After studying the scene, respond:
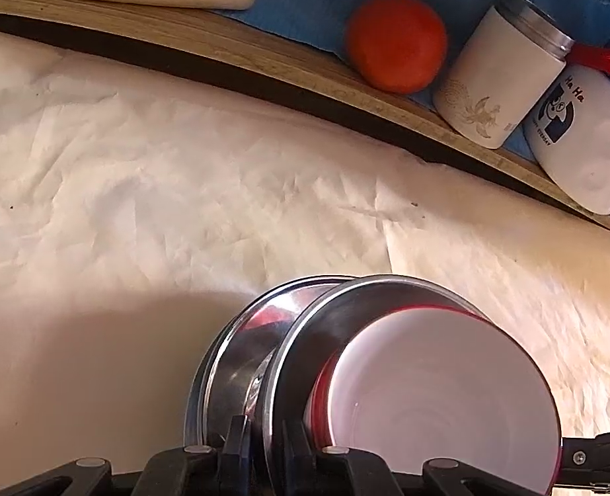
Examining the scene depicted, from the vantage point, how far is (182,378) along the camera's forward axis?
198 millimetres

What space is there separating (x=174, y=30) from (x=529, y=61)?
232mm

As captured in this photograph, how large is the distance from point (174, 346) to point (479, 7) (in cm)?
30.6

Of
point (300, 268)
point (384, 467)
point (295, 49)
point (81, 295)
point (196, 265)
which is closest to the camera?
point (384, 467)

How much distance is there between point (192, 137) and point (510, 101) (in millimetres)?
220

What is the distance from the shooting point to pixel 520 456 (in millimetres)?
152

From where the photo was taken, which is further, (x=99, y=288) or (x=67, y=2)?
(x=67, y=2)

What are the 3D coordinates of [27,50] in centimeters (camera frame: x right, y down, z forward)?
(-18.9, -14.6, 29.0)

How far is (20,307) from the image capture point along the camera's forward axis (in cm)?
18.5

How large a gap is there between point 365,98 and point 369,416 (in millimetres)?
231

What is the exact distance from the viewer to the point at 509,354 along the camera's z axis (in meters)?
0.173

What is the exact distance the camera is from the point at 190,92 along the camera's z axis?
0.333 meters

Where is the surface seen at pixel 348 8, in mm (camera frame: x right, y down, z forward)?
(34, -177, 334)

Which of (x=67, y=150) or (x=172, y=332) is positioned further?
(x=67, y=150)

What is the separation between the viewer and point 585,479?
5.81 inches

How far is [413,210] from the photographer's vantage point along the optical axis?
36.5cm

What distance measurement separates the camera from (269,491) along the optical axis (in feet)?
0.404

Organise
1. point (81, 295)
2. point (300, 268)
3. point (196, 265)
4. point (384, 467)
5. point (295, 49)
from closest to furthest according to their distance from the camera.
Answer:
point (384, 467)
point (81, 295)
point (196, 265)
point (300, 268)
point (295, 49)

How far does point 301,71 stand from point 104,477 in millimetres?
279

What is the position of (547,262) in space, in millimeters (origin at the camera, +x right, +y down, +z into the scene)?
(213, 8, 398)

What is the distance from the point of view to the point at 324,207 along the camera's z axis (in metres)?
0.319

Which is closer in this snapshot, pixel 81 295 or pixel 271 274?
pixel 81 295

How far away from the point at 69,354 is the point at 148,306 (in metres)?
0.045
